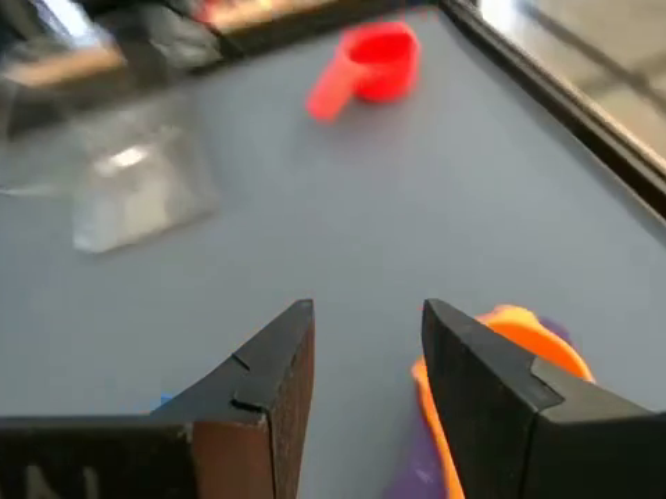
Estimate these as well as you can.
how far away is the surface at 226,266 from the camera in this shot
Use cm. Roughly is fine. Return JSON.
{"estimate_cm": 37}
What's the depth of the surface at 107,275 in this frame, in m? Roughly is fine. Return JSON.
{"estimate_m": 0.38}
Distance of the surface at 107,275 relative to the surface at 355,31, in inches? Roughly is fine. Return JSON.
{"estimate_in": 17}
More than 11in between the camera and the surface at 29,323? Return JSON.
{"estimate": true}
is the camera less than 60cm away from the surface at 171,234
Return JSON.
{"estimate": true}
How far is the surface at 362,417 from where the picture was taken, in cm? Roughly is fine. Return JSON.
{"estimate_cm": 27}
